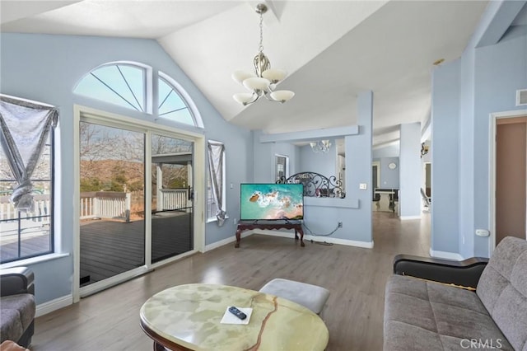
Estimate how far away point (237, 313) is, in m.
1.56
